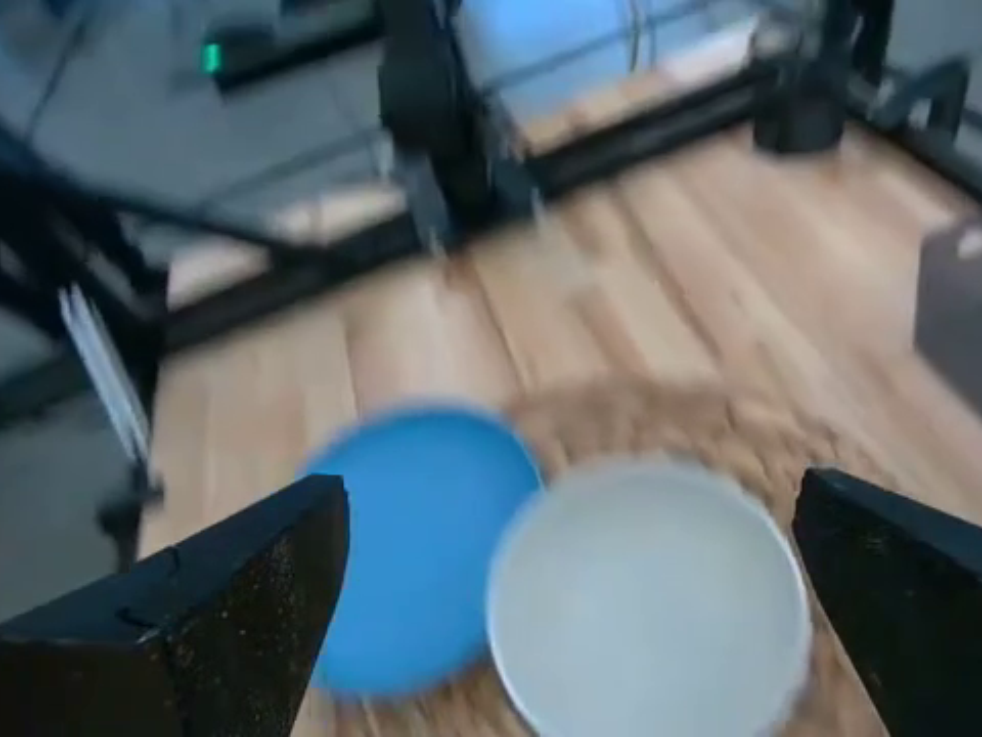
Robot, how far forward along the gripper's axis is the bowl at (649, 607) from your fingertips, in cm? Answer: Around 19.6 cm to go.
With 20 cm more along my pointing direction, would I still be short of the blue plate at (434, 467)? (yes/no) Answer: Yes
gripper to the bowl at (649, 607): go left or go right? Answer: I'd say right.
How far to the side of the end effector does the blue plate lie, in cm? Answer: 7.0 cm to the left or so.
Determine the vertical component, in the gripper camera image, of the bowl at (649, 607)'s offset from the gripper's pointing line. Answer in cm. Answer: Offset is 18.9 cm down.
